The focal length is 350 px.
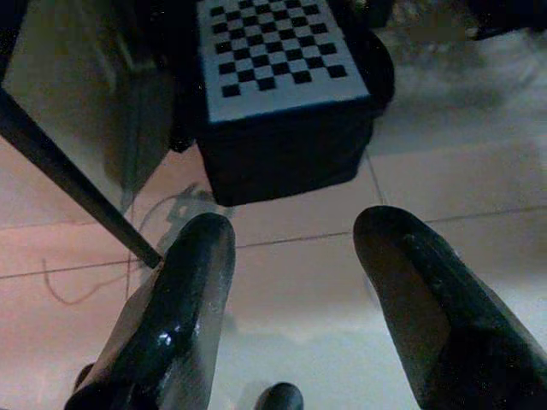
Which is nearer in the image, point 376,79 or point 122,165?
point 376,79

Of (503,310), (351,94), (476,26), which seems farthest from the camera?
(476,26)

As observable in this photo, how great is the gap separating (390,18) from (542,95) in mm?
470

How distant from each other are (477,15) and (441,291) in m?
1.268

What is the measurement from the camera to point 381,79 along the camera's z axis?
620 millimetres

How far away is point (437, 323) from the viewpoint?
0.206 feet

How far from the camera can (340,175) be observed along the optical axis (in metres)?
0.787

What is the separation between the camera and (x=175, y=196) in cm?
81.0

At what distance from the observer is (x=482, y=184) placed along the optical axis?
0.805 meters

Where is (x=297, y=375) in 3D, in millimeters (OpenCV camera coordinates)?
(44, 323, 629)

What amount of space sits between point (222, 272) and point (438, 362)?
0.051 m

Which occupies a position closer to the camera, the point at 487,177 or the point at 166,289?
the point at 166,289

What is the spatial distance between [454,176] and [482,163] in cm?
8.0

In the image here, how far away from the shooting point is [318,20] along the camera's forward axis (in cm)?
69.4

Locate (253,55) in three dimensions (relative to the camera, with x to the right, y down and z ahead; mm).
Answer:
(-38, -273, 658)

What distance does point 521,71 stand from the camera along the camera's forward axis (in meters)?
0.924

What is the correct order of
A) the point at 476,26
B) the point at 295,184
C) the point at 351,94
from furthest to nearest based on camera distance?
the point at 476,26, the point at 295,184, the point at 351,94

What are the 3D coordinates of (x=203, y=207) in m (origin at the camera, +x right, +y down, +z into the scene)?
(-0.160, 0.018, 0.796)

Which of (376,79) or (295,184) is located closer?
(376,79)

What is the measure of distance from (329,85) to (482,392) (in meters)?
0.594

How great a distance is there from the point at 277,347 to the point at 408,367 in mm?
625

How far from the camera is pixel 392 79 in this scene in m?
0.652

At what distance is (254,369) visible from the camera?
63.6cm
